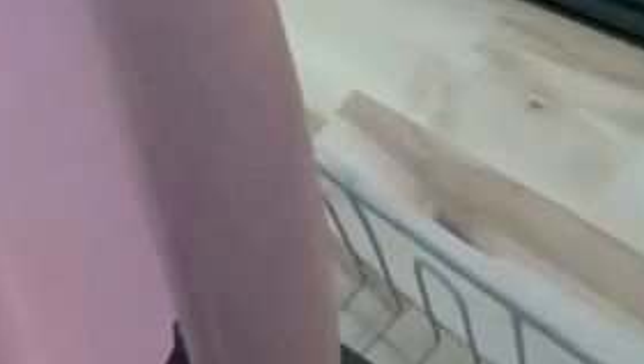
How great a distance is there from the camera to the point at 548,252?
0.405m

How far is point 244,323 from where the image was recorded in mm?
59

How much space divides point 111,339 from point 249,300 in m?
0.099

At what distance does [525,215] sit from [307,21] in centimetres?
21.3

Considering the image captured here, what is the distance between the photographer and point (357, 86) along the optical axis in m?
0.498

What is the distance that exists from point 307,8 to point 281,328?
49.9 cm

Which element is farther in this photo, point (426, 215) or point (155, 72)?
point (426, 215)

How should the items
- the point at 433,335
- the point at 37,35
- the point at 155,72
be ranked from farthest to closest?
the point at 433,335 > the point at 37,35 > the point at 155,72

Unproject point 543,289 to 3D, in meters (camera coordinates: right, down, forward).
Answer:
(0.111, 0.055, 0.399)

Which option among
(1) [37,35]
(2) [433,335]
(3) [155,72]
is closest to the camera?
(3) [155,72]

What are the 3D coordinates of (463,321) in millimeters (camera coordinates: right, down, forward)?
(73, 74, 408)

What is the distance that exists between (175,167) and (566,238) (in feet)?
1.232

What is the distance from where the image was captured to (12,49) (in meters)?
0.155

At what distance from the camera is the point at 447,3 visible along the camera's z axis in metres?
0.496

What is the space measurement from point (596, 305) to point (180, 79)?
14.34 inches

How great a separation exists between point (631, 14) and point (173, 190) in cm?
42.4

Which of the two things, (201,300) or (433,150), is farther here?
(433,150)

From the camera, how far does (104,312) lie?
150 millimetres

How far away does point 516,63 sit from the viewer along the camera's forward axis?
1.507ft

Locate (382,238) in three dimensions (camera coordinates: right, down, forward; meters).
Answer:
(0.034, 0.034, 0.447)

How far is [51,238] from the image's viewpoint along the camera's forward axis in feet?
0.531

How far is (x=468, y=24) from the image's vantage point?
483 mm
